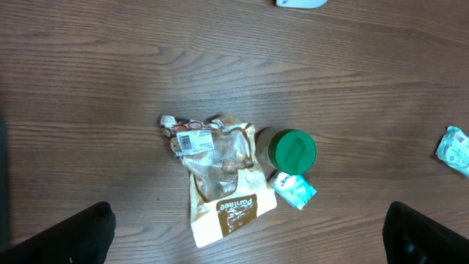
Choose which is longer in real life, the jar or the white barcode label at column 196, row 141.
the jar
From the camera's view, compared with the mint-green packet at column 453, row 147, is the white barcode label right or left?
left
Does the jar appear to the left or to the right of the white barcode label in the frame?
right
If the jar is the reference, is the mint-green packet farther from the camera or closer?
farther
